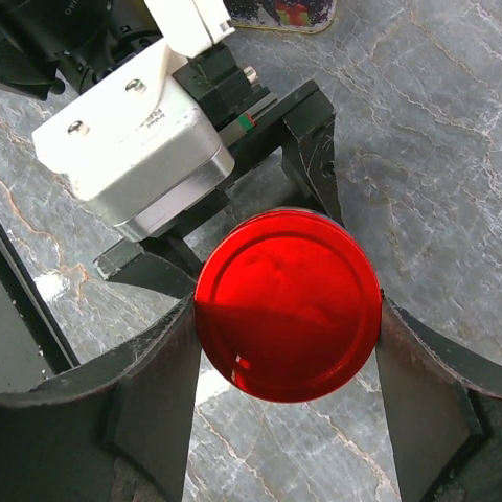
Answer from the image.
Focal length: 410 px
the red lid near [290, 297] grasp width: 6.4 cm
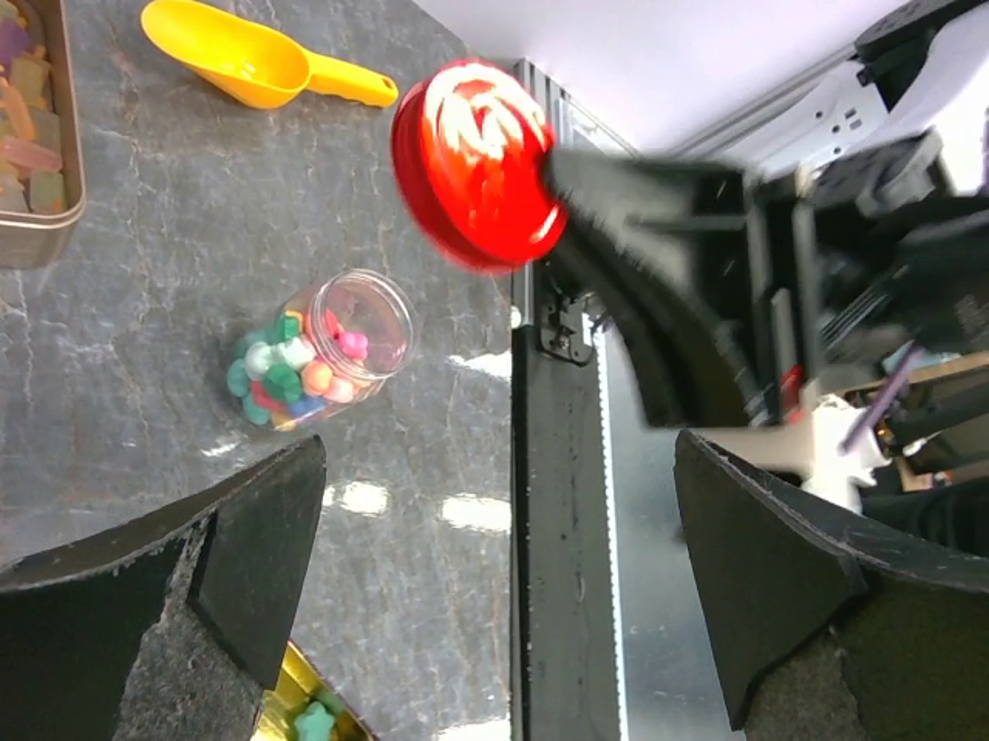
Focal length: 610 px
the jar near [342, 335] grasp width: 7.6 cm
